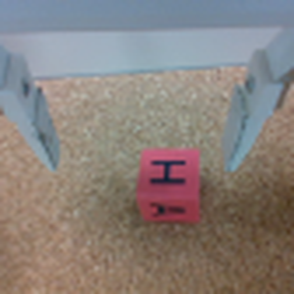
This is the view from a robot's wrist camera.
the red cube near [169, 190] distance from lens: 21 cm.
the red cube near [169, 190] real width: 3 cm.
